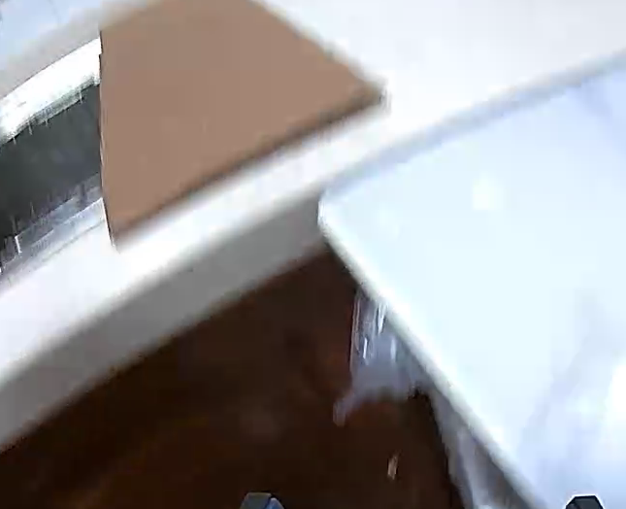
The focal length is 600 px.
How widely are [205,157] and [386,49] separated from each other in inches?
5.77

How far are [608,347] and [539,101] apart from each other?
0.169m

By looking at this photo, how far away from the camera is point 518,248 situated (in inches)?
9.39

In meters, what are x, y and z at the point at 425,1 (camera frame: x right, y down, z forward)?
(0.081, -0.204, 0.434)

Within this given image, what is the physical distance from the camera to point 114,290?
0.288 m

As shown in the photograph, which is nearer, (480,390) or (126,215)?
(480,390)

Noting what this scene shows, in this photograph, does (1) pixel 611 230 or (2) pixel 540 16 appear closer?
(1) pixel 611 230

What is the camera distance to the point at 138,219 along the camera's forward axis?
31.3 centimetres

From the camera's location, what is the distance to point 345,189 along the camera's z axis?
29.1cm

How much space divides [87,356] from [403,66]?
253 mm

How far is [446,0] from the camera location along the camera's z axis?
0.429 meters

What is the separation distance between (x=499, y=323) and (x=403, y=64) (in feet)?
0.695

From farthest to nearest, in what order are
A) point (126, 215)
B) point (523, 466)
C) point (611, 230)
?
1. point (126, 215)
2. point (611, 230)
3. point (523, 466)

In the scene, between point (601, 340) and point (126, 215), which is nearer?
point (601, 340)

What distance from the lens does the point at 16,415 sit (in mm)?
288

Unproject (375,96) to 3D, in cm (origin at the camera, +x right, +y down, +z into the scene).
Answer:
(3.4, -9.4, 34.0)

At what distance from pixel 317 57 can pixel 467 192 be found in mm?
174

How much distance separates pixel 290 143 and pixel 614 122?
0.177 m

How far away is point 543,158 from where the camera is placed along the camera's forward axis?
275 mm

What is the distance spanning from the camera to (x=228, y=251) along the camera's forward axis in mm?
306

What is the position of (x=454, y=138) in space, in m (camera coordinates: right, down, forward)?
(0.072, -0.062, 0.300)

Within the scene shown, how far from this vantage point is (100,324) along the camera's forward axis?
0.943ft

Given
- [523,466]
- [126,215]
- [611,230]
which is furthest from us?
[126,215]
